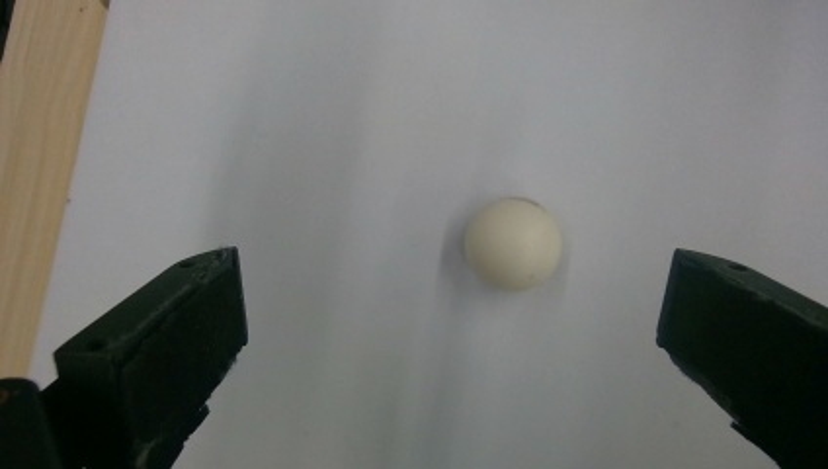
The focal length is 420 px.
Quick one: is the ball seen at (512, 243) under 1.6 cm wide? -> no
